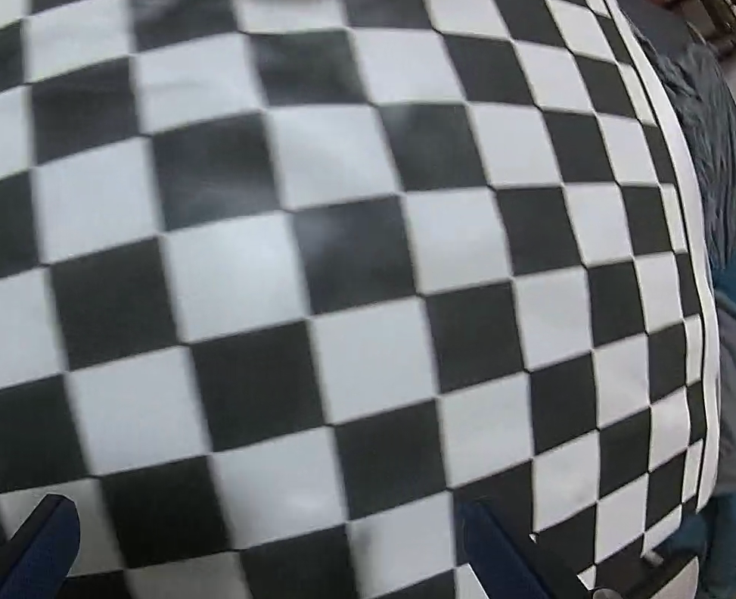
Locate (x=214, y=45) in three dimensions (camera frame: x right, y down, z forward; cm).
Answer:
(-5.5, -10.5, 16.1)

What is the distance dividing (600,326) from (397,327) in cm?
11.1

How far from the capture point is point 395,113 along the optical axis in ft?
0.60

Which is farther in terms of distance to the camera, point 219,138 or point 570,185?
point 570,185

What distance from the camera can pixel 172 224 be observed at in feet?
0.50

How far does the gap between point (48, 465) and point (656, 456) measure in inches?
12.02

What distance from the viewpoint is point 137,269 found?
0.15 metres

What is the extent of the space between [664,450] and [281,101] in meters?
0.27

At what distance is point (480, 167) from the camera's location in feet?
0.64

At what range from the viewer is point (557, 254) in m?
0.20

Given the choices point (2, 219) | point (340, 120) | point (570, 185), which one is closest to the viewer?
point (2, 219)

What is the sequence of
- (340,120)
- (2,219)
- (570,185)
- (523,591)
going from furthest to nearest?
(570,185), (340,120), (2,219), (523,591)

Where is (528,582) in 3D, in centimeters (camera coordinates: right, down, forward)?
(3.5, 5.4, 7.8)

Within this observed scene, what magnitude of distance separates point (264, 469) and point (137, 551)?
5.9 cm

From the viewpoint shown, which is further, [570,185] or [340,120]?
[570,185]

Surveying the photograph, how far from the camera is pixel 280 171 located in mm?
166

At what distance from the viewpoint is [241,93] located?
6.43 inches

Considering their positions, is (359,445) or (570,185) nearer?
(359,445)

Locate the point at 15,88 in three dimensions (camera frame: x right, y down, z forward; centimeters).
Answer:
(-13.3, -9.3, 13.4)

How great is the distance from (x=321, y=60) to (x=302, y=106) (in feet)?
0.08

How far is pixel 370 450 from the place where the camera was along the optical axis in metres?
0.17

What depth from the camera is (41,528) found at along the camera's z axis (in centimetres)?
7.2

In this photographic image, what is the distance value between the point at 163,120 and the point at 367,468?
152 mm
